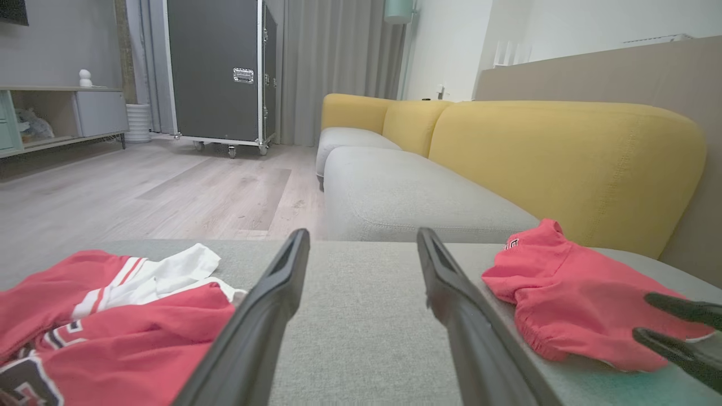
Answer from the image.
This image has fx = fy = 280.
The segment joining the surface at (466, 162) and the surface at (390, 79) has a length of 2.59 meters.
The depth of the surface at (207, 201) is 1.47 meters.
In this image, the depth of the surface at (390, 79) is roughly 3.40 meters.
distance from the surface at (137, 137) to the surface at (554, 82) is roughly 3.26 meters
The range from the camera to the surface at (554, 82) is 1.18 meters.
